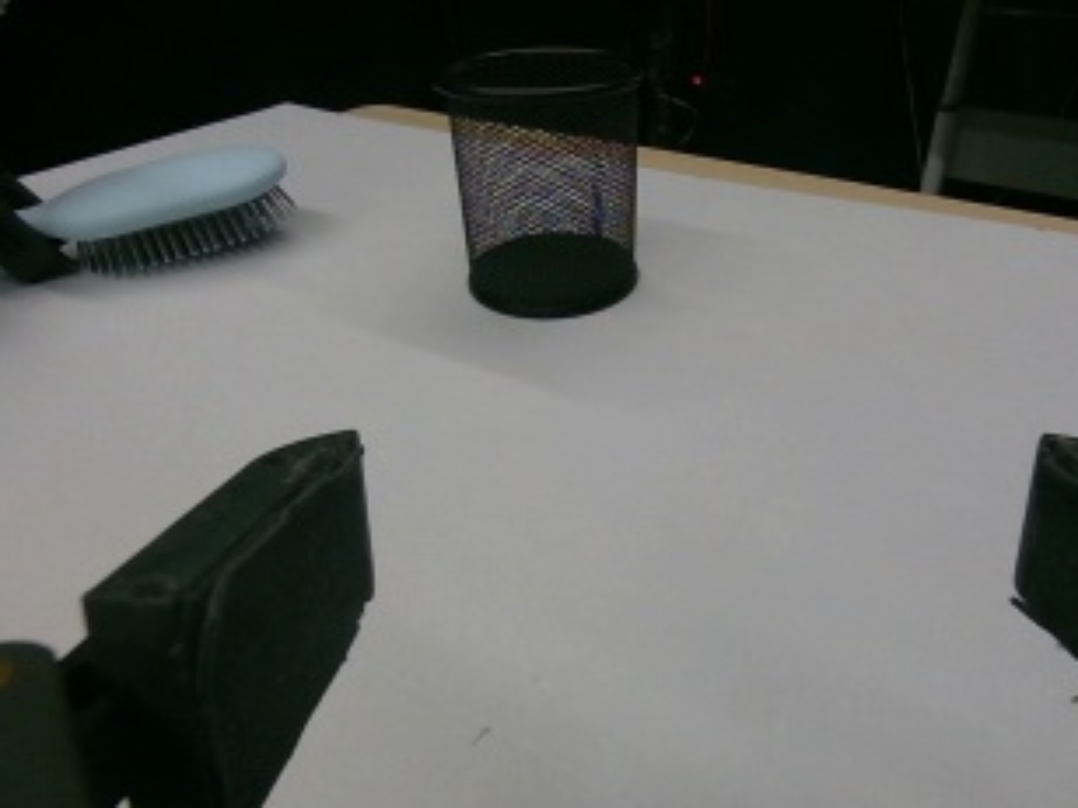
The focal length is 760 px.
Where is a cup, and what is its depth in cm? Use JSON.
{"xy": [540, 103], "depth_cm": 28.8}
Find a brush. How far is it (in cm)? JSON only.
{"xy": [187, 208], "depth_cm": 38.5}
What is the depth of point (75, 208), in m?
0.371
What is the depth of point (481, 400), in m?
0.293
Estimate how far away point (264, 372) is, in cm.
31.2
